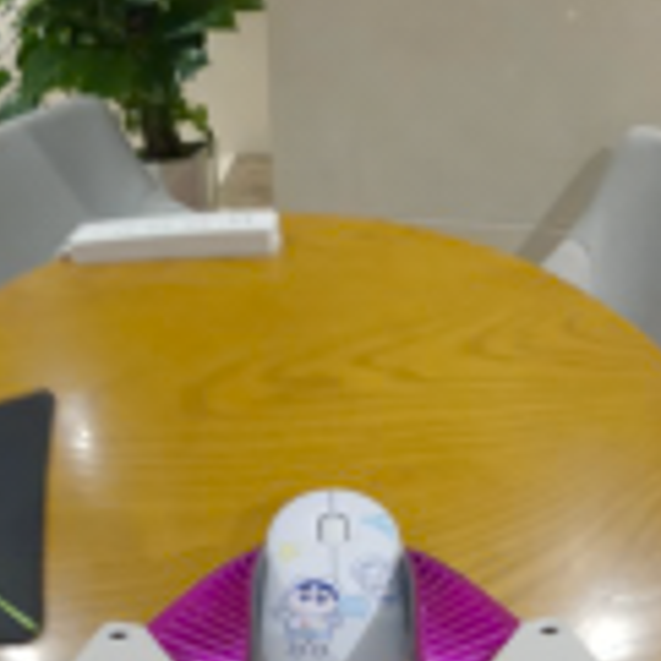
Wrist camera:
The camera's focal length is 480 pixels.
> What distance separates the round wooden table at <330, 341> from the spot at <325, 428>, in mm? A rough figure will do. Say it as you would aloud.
eighty-nine millimetres
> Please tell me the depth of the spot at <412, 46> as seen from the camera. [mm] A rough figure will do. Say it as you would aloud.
seven hundred sixty-nine millimetres
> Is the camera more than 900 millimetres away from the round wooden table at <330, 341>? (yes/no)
no
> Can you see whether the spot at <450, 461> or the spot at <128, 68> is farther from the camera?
the spot at <128, 68>
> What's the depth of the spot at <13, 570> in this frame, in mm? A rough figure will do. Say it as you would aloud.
two hundred two millimetres
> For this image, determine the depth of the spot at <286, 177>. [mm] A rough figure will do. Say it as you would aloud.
nine hundred twenty-four millimetres
